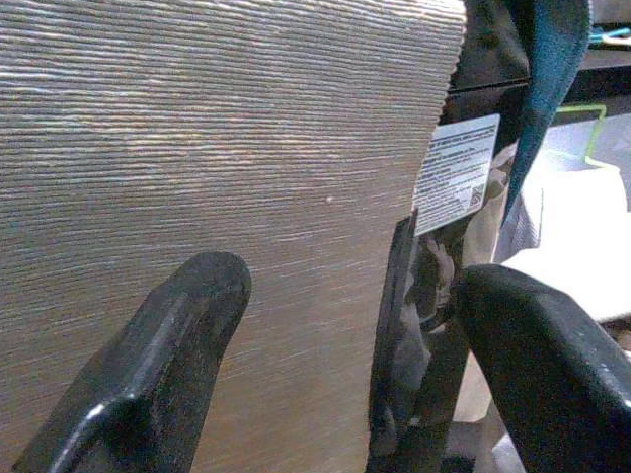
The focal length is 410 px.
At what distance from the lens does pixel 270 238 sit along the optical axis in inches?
5.88

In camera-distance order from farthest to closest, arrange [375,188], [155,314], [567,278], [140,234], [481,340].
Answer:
[567,278], [375,188], [140,234], [481,340], [155,314]

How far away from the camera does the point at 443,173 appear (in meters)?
0.195

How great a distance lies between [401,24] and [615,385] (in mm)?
124

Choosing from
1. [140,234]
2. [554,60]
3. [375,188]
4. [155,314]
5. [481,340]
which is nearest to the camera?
[155,314]

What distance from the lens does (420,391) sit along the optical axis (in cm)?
34.8

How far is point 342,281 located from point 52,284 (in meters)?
0.107

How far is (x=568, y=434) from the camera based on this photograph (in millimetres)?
62

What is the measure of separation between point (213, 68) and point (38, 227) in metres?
0.064

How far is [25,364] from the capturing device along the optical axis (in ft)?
0.410

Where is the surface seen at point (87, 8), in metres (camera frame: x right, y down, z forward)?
(-0.055, -0.055, 0.099)

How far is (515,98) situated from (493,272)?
15.9cm

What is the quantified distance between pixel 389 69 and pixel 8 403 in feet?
0.539

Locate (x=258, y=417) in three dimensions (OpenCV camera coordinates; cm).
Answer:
(-2.7, 8.5, 19.0)

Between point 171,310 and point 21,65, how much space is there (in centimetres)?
7.5

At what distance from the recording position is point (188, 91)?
115mm

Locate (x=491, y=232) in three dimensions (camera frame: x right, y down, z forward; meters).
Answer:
(0.117, -0.002, 0.273)

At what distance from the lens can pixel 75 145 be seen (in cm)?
10.7

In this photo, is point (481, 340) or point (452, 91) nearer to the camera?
point (481, 340)

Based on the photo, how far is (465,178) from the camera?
0.685ft

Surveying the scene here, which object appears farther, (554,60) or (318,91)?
(554,60)

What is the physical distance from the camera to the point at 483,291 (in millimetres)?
89

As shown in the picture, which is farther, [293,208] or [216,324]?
[293,208]
